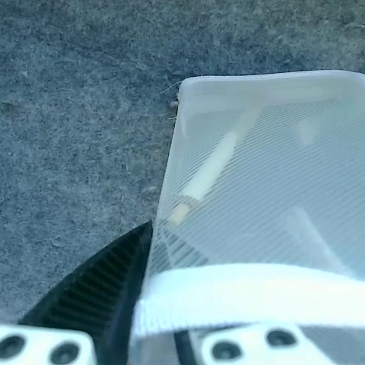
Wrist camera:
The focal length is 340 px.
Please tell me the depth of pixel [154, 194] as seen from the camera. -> 10.5 inches.
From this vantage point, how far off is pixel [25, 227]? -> 10.6 inches.
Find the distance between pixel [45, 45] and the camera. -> 10.0 inches.
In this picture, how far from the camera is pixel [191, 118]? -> 9.8 inches.
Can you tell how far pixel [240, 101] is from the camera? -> 9.7 inches.
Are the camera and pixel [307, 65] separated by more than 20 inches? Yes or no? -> No.
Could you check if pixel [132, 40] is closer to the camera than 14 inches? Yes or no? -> Yes.
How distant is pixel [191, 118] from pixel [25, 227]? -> 6.2 inches.
